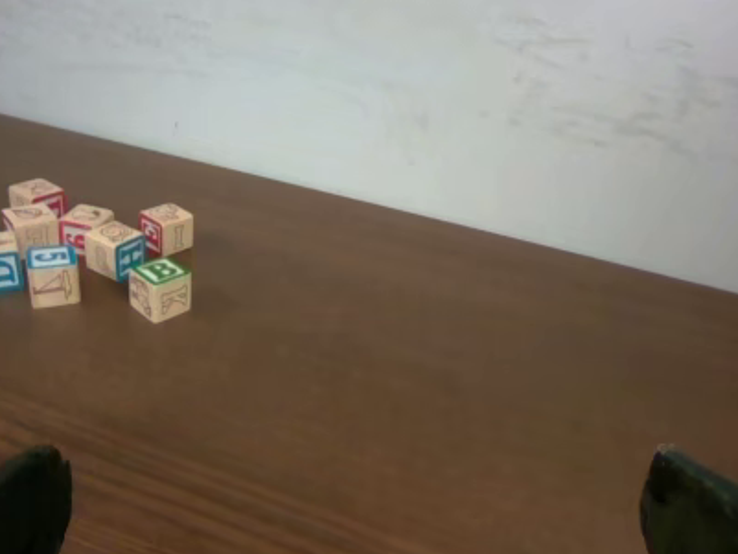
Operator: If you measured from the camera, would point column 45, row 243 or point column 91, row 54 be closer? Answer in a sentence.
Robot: Measured from the camera, the closer of point column 45, row 243 and point column 91, row 54 is point column 45, row 243.
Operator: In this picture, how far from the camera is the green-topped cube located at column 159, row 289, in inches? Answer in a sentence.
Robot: The green-topped cube located at column 159, row 289 sits 15.5 inches from the camera.
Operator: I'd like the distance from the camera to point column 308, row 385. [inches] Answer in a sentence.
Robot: The picture puts point column 308, row 385 at a depth of 14.8 inches.
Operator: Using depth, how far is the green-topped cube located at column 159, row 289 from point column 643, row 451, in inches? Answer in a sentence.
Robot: The Euclidean distance from the green-topped cube located at column 159, row 289 to point column 643, row 451 measures 12.8 inches.
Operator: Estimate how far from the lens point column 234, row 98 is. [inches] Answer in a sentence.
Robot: Point column 234, row 98 has a depth from the camera of 24.6 inches.
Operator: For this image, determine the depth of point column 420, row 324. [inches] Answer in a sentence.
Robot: The camera sees point column 420, row 324 at a depth of 18.0 inches.
